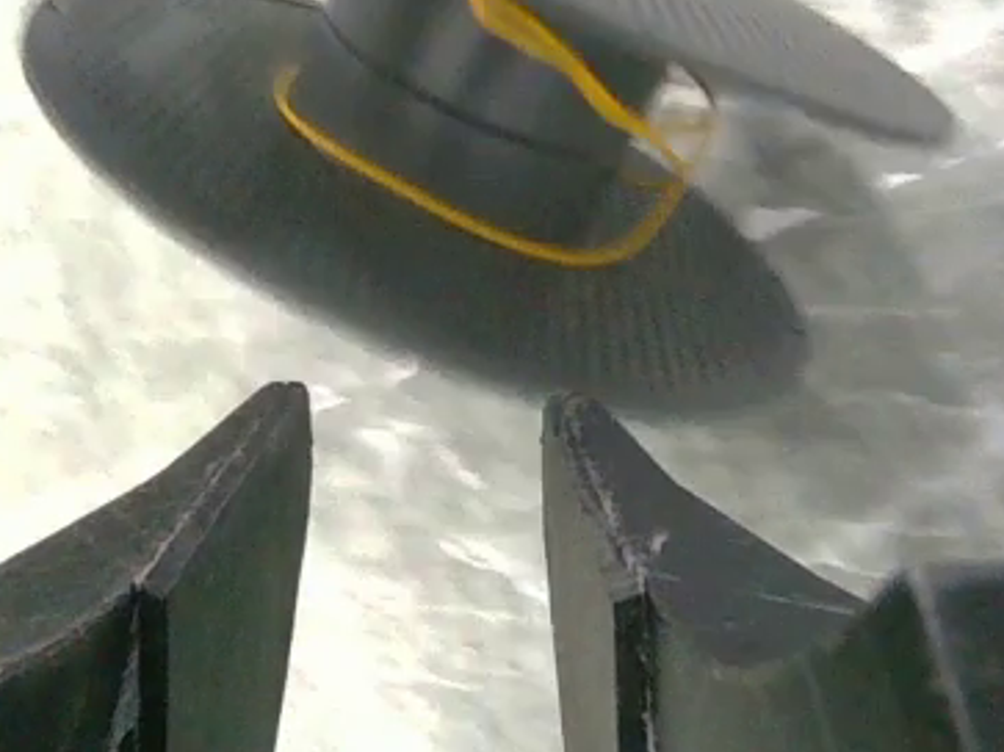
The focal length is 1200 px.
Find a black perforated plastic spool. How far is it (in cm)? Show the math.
Pixel: (667, 333)
Edges: (31, 17), (782, 390)
Size in the image = √((782 - 31)² + (390 - 17)²) = 839 px
Actual size ≈ 18.2 cm
Distance = focal length × actual size / size in the image = 1200 × 18.2 / 839 = 26.0 cm
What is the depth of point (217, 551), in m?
0.095
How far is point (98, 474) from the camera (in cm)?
40.4
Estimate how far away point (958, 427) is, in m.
0.306
